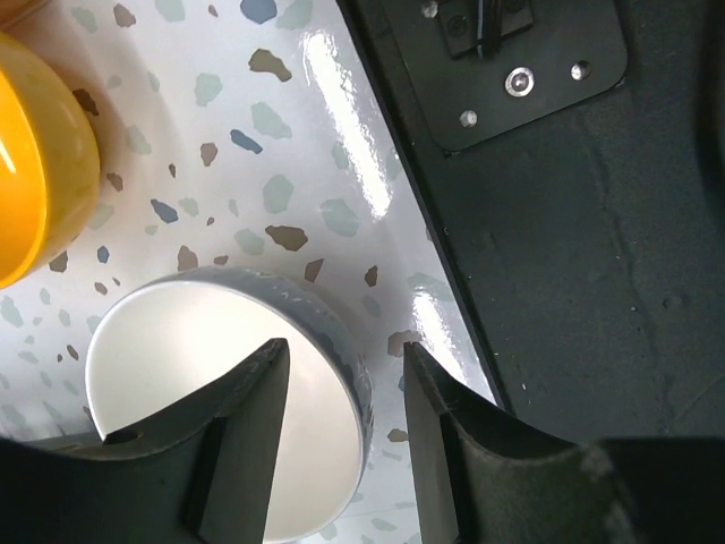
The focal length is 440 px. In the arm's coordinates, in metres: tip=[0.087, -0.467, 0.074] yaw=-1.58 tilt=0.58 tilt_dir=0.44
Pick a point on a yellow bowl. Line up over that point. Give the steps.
Yellow bowl: at (49, 150)
Spot straight below the gripper: (386, 288)
Offset right in the picture ≈ -0.114 m
Offset up in the picture ≈ 0.062 m
Picture right, in the arm's axes = (cos(yaw), sin(yaw)) = (cos(-1.58), sin(-1.58)) = (-0.009, -1.000)
Picture up, in the arm's axes = (-sin(yaw), cos(yaw)) = (1.000, -0.009)
Move = offset right × picture right + offset up × picture up = -0.114 × (-0.009, -1.000) + 0.062 × (1.000, -0.009) = (0.063, 0.113) m
New position = tip + move = (0.087, -0.467) + (0.063, 0.113) = (0.150, -0.354) m
Length of the move = √(0.063² + 0.113²) = 0.129 m
Lined up to begin with (within 0.02 m)? 0.129 ≥ 0.02, so no
